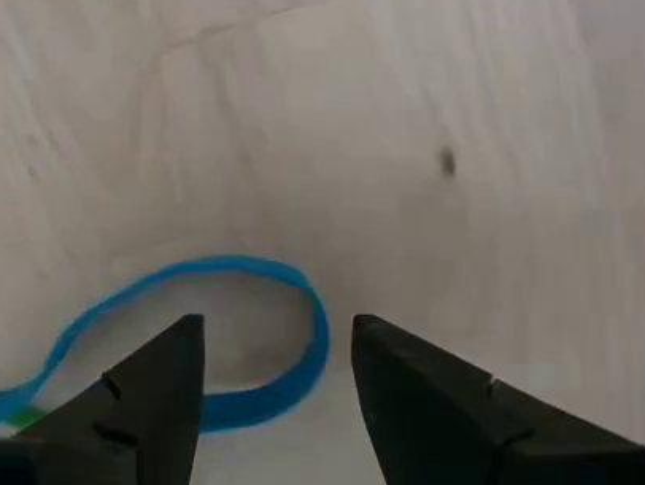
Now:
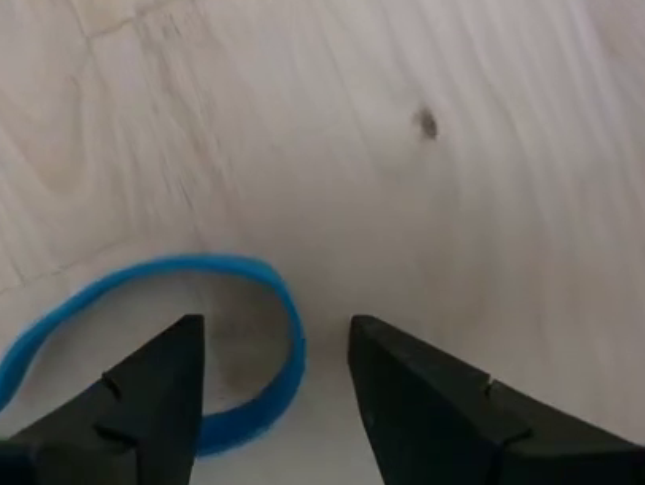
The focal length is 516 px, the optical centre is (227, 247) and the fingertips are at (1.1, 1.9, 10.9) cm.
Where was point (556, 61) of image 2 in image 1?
[560, 120]
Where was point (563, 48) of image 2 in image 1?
[566, 110]
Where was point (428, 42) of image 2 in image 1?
[454, 93]
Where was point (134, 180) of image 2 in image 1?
[183, 184]
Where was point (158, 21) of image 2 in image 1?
[219, 44]
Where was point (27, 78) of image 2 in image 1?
[95, 84]
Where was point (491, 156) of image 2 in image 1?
[500, 193]
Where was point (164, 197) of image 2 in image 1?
[209, 202]
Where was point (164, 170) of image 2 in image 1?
[211, 178]
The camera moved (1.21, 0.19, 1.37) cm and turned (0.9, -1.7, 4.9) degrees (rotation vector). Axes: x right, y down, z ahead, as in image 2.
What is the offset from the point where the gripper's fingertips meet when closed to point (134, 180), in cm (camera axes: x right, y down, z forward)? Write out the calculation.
In image 1: (183, 184)
Lens distortion: small
Corrected for the turn = (183, 184) rotated by (-0.9, 1.7, -4.9) degrees = (194, 196)
Shift in x = 194 - 134 = 60 px
Pixels from centre = 194 - 227 = -33 px
Depth = (focal length * move right - pixels from centre * move ahead) / shift = (516 * 1.21 - (-33) * 1.37) / 60 = (624.36 - (-45.21)) / 60 = 669.57 / 60 = 11.2 cm
Right of the camera = (x - centre x) * depth / focal length = (134 - 227) * 11.2 / 516 = -2.0 cm
Down from the camera = (y - centre y) * depth / focal length = (180 - 247) * 11.2 / 516 = -1.5 cm
From the fingertips = (right, down, depth) - fingertips = (-2.0, -1.5, 11.2) - (1.1, 1.9, 10.9) = (-3.1, -3.4, 0.3) cm
Between the fingers? no
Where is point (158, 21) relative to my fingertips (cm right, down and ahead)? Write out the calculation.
In image 1: (219, 44)
Lens distortion: small
Corrected for the turn = (219, 44) rotated by (-0.9, 1.7, -4.9) degrees = (217, 54)
Shift in x = 217 - 158 = 59 px
Pixels from centre = 217 - 227 = -10 px
Depth = (focal length * move right - pixels from centre * move ahead) / shift = (516 * 1.21 - (-10) * 1.37) / 59 = (624.36 - (-13.7)) / 59 = 638.06 / 59 = 10.8 cm
Right of the camera = (x - centre x) * depth / focal length = (158 - 227) * 10.8 / 516 = -1.4 cm
Down from the camera = (y - centre y) * depth / focal length = (21 - 247) * 10.8 / 516 = -4.7 cm
From the fingertips = (right, down, depth) - fingertips = (-1.4, -4.7, 10.8) - (1.1, 1.9, 10.9) = (-2.5, -6.6, -0.1) cm
Between the fingers? no
